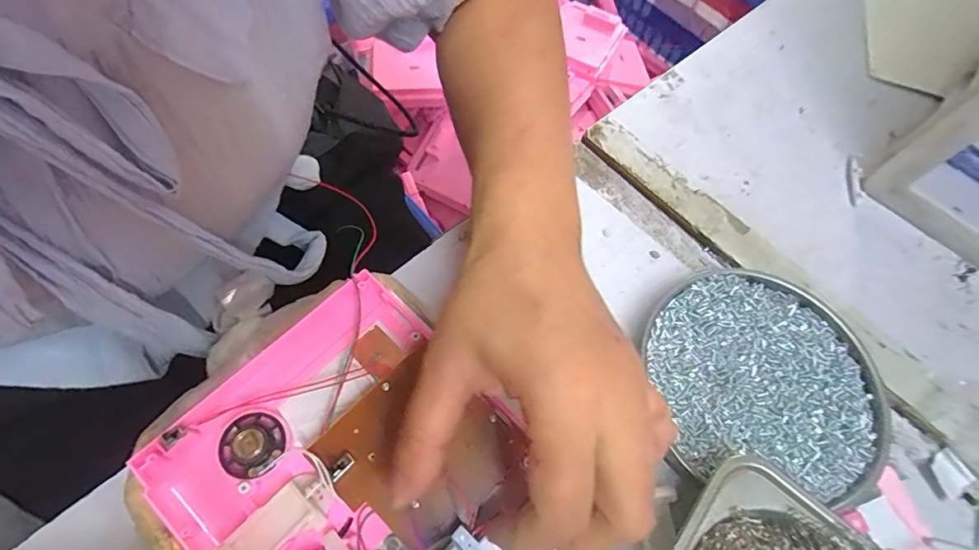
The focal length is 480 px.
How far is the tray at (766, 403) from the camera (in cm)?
27.7
